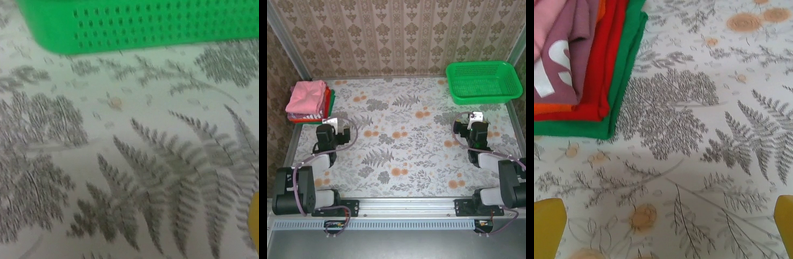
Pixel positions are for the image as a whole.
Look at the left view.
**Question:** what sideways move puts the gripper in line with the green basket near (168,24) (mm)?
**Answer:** Right: 61 mm.

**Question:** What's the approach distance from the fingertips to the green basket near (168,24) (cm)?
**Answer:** 17.3 cm.

